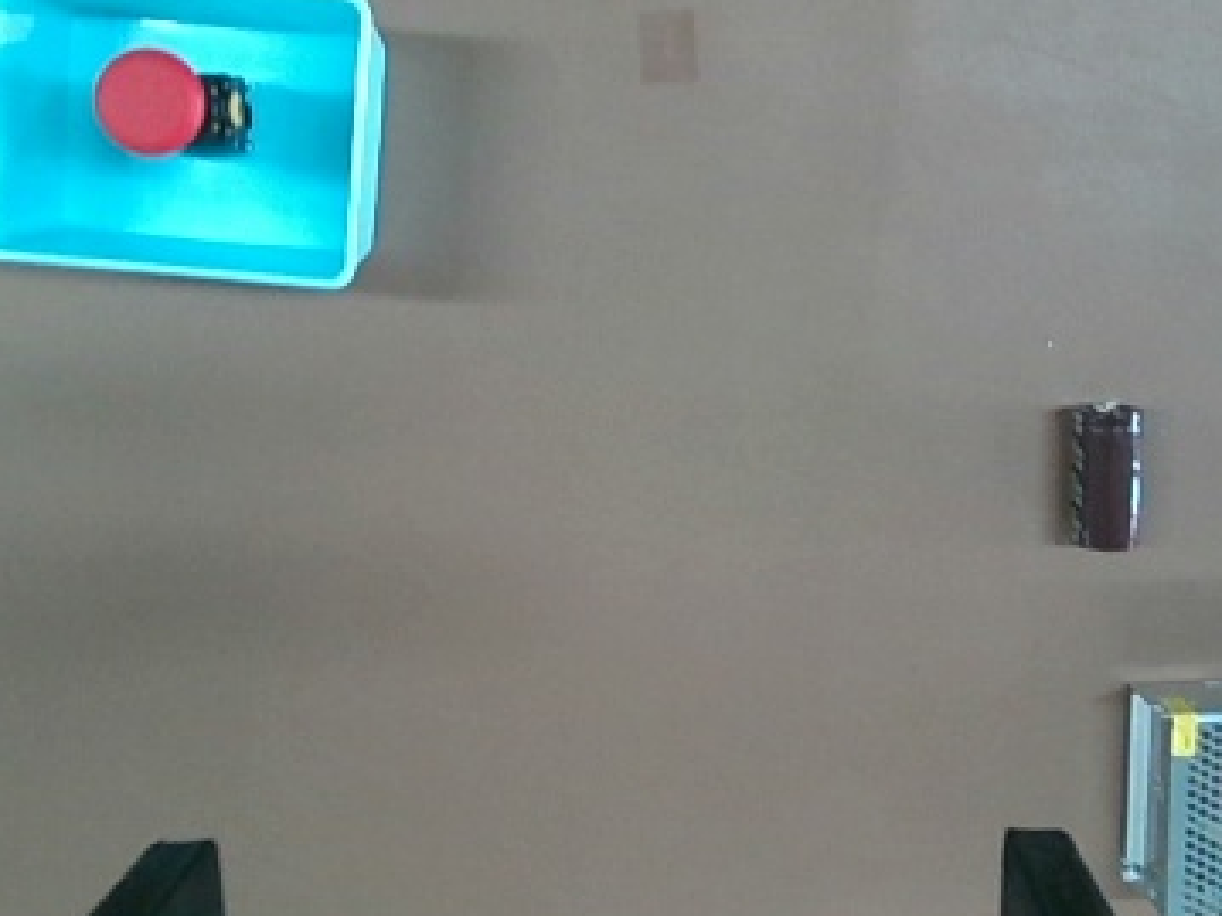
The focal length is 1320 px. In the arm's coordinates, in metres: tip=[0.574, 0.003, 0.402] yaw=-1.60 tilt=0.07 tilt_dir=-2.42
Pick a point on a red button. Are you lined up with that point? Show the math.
Red button: pixel (154, 100)
Going straight down, the gripper lands at: (637, 382)
Error right in the image: about -0.171 m
Error up in the image: about 0.120 m
Image right, in the arm's axes = (cos(yaw), sin(yaw)) = (cos(-1.60), sin(-1.60)) = (-0.029, -1.000)
Image up, in the arm's axes = (-sin(yaw), cos(yaw)) = (1.000, -0.029)
Move = error right * image right + error up * image up = -0.171 * (-0.029, -1.000) + 0.120 * (1.000, -0.029) = (0.125, 0.168) m
Target = tip + move = (0.574, 0.003) + (0.125, 0.168) = (0.699, 0.171) m
Length of the move = sqrt(0.125^2 + 0.168^2) = 0.209 m
Lined up (within 0.02 m)? 0.209 >= 0.02, so no
